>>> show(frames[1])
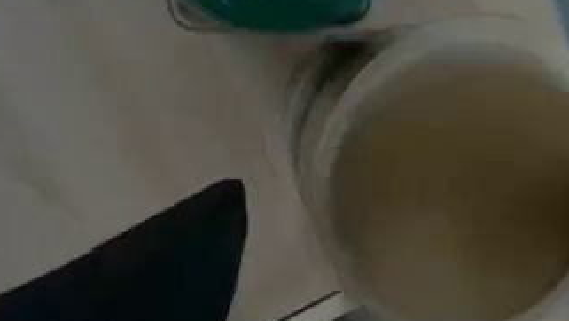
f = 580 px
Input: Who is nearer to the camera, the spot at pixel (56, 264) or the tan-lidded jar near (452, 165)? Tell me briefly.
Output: The tan-lidded jar near (452, 165), by the look of it.
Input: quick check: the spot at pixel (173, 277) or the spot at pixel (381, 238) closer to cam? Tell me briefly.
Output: Going with the spot at pixel (173, 277).
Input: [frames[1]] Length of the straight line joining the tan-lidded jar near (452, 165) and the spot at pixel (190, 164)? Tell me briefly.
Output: approx 27 cm
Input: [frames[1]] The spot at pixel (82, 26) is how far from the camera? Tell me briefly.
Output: It's about 34 cm away.
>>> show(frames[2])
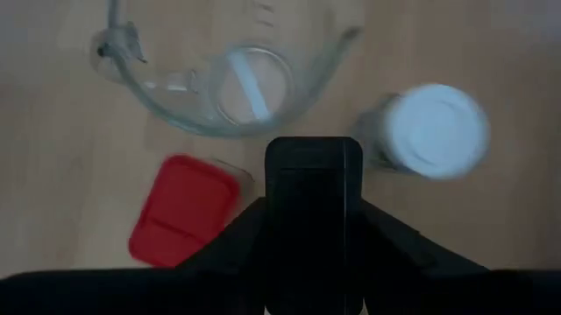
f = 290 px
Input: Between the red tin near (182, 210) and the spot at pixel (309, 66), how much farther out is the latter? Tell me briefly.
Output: Around 8 cm deeper.
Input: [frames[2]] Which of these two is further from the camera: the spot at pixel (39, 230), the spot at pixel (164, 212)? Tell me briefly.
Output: I'd go with the spot at pixel (39, 230).
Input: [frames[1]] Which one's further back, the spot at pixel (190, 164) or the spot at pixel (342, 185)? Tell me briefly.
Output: Farther: the spot at pixel (190, 164)
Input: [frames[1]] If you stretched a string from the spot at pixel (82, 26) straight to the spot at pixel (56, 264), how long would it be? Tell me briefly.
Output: That's roughly 14 cm.
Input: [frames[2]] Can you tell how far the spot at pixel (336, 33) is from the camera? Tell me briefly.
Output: Depth: 24 cm.
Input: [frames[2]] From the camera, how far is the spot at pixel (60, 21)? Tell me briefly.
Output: The spot at pixel (60, 21) sits about 24 cm away.
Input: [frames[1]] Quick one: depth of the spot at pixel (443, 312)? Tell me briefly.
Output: 10 cm or so.
